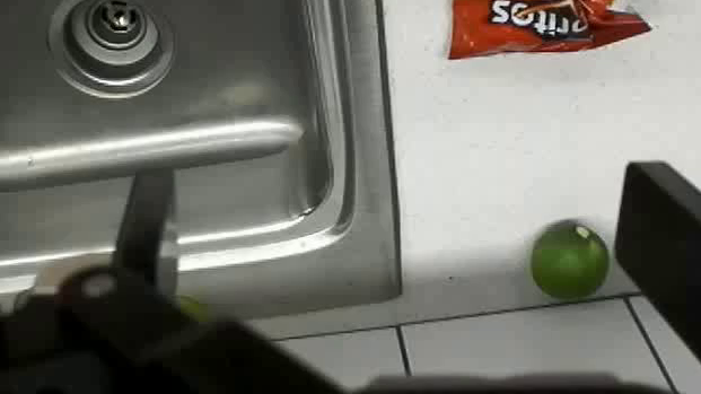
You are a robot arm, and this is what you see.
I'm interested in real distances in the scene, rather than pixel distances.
The estimated distance from the spot at (546,326) to the spot at (318,311) is 19.8 cm.
The distance from the camera to the spot at (224,75) is 73.9 cm.
The distance from the camera to the spot at (546,326) is 76.3 cm.
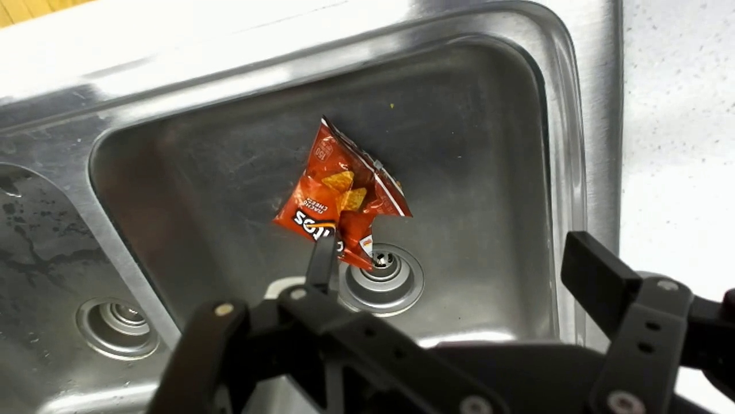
The estimated distance from the spot at (54,286) to the spot at (619,210) is 66.1 cm.
The distance from the camera to the spot at (619,210) is 33.2 cm.
The distance from the camera to the spot at (70,303) is 56.8 cm.
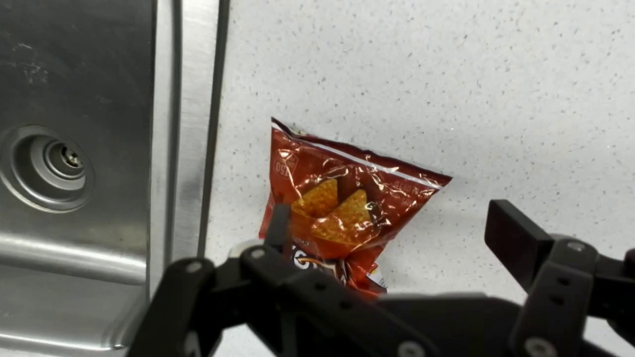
The estimated distance from the spot at (361,213) to the spot at (547,217) is 18.0 cm.
The distance from the camera to the spot at (462,303) is 9.1 cm.
The distance from the camera to the spot at (523,260) is 13.2 cm.
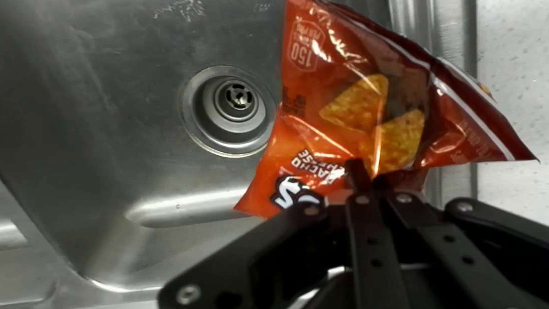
The estimated distance from the spot at (512,59) to the spot at (97,268) is 44.8 cm.
The distance from the camera to the spot at (415,36) is 23.2 cm.
The distance from the camera to the spot at (97,268) is 42.8 cm.
